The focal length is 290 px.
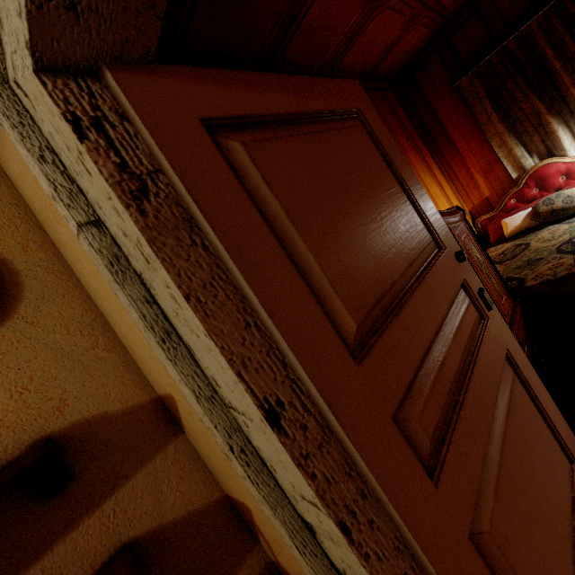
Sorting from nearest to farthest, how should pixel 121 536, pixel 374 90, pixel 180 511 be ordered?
pixel 121 536, pixel 180 511, pixel 374 90

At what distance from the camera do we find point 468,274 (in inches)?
50.6

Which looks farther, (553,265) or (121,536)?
(553,265)

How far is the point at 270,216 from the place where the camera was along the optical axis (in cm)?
71

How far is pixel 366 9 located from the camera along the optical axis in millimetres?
2191

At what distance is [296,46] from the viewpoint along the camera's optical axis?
211 centimetres

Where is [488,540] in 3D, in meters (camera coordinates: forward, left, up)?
(0.77, -0.54, -0.68)

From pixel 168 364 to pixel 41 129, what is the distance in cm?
57

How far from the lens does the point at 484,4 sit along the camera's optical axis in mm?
2969

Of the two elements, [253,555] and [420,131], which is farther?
[420,131]

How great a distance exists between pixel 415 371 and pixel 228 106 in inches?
34.5

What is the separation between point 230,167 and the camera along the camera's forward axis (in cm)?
70

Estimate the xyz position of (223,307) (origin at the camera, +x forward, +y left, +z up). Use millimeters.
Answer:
(576, 129, -40)

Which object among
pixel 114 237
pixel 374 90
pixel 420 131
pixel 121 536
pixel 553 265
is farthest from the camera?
pixel 420 131

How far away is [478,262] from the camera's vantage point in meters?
1.92

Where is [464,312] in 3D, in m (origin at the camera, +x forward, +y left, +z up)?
(1.14, -0.70, -0.10)

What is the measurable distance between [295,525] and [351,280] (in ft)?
1.97

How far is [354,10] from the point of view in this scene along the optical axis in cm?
212

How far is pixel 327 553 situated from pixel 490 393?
78cm

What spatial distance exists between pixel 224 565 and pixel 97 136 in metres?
1.33

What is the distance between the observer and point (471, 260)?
185 centimetres

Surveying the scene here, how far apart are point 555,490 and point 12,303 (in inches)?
78.9

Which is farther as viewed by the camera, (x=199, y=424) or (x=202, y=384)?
(x=199, y=424)
